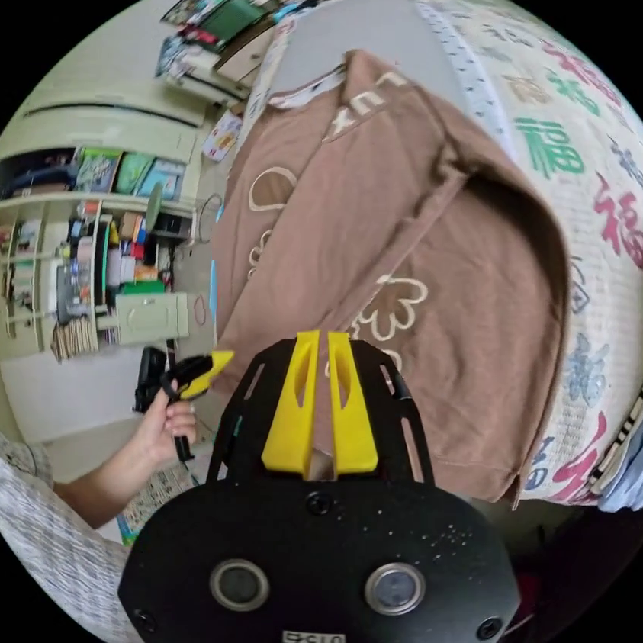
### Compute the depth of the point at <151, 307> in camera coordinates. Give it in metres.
1.533 metres

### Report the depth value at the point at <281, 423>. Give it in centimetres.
6.7 centimetres

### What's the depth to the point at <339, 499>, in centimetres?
4.1 centimetres

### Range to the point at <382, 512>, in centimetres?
3.8 centimetres

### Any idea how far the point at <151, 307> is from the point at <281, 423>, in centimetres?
208.3 centimetres

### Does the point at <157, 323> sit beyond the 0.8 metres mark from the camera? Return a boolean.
true

